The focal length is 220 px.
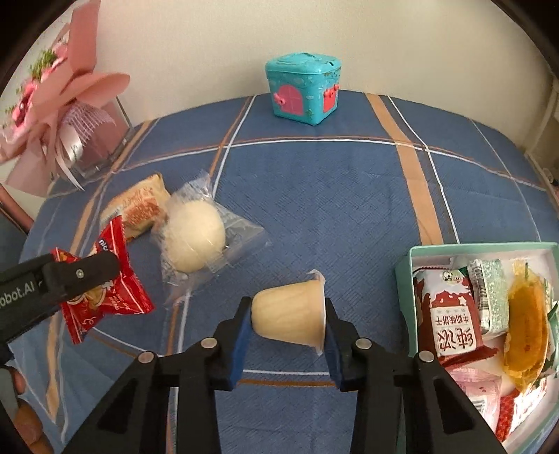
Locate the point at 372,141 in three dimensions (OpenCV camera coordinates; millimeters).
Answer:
(101, -119, 209)

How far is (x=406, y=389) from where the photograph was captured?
0.060 metres

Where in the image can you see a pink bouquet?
(70, 105)

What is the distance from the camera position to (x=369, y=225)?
0.164m

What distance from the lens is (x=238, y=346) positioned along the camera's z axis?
0.079 metres

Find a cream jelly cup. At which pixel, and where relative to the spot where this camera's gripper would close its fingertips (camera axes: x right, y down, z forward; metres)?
(290, 311), offset (0.002, -0.007, -0.034)

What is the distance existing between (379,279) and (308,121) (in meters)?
0.204

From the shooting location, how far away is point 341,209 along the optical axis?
17.3cm

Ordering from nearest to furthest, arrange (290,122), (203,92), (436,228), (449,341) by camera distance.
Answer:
(449,341)
(436,228)
(290,122)
(203,92)

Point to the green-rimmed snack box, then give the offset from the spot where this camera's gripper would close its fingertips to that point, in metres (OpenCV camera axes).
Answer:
[405,276], offset (0.079, -0.017, -0.006)

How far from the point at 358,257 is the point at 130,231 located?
0.688 ft

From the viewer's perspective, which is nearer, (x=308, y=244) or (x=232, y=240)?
(x=232, y=240)

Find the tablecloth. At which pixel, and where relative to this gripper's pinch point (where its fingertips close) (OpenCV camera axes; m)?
(332, 196), offset (0.042, -0.080, 0.050)

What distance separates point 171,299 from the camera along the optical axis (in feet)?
0.503

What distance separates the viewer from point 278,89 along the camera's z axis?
209 mm

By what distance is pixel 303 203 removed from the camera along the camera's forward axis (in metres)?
0.179

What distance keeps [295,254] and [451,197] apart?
6.89 inches

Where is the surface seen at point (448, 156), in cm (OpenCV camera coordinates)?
(20.9, -11.3, 19.3)

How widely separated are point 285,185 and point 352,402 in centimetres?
18.3

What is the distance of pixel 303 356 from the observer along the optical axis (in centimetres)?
12.7

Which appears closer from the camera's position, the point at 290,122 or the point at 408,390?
the point at 408,390

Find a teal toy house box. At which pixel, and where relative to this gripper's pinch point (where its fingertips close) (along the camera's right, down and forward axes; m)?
(302,87), offset (0.021, -0.213, 0.063)
